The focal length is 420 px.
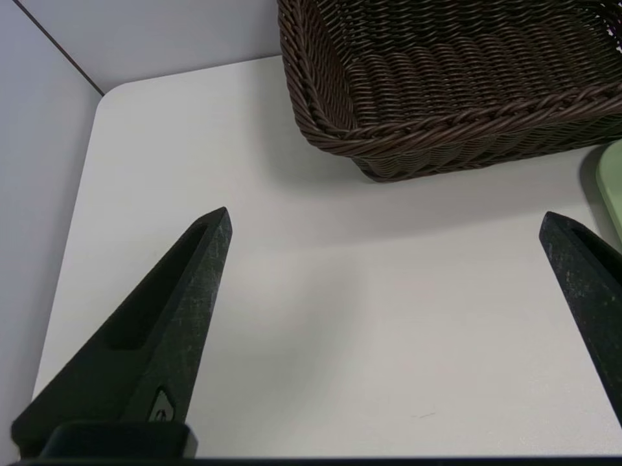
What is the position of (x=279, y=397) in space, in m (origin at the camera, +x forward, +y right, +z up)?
(0.278, -0.020, -0.109)

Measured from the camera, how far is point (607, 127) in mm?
264

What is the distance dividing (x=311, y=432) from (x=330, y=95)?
230 millimetres

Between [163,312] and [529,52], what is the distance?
1.239 ft

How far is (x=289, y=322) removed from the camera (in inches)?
11.77

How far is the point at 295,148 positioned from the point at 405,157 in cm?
12.5

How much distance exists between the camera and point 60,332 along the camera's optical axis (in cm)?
33.7

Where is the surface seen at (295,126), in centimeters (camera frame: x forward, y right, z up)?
(37.7, -1.3, 9.5)

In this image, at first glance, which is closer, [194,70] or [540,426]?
[540,426]

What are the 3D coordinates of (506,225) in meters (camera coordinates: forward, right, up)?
(0.293, 0.144, 0.006)

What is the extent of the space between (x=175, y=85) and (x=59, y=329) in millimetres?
249

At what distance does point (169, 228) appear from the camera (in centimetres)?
35.8

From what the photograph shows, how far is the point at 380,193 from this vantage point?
32.8 cm

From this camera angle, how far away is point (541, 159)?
0.310 m

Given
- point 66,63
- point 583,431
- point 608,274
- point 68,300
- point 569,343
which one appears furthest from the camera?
point 66,63

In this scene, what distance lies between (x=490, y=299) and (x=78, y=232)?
0.341 metres

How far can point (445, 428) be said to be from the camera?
247mm

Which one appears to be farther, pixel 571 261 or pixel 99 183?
pixel 99 183

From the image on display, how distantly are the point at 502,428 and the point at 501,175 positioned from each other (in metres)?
0.181

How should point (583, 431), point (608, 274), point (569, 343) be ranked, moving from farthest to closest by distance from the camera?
point (569, 343), point (583, 431), point (608, 274)

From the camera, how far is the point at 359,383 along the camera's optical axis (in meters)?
0.270

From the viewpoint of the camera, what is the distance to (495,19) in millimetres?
356

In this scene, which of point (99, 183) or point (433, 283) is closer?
point (433, 283)
